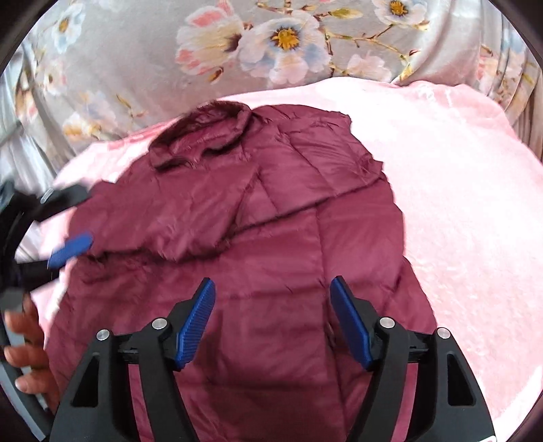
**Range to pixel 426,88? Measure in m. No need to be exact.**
About 0.35 m

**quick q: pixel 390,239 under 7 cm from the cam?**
No

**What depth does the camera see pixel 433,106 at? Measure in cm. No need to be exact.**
About 33 cm

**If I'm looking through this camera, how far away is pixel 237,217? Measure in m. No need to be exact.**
About 0.22 m

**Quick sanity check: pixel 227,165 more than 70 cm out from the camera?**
No

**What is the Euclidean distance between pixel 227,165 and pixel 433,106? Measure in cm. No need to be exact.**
About 51 cm

